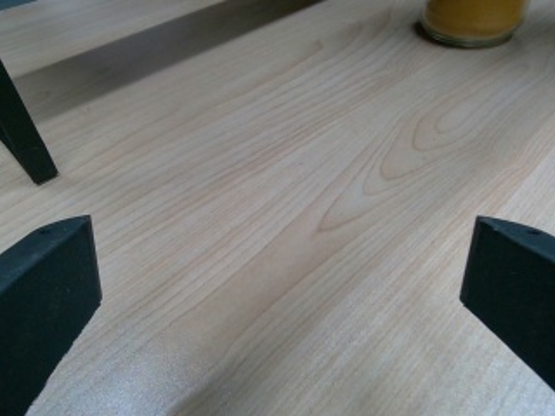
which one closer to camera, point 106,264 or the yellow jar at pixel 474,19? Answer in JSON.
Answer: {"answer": "point 106,264"}
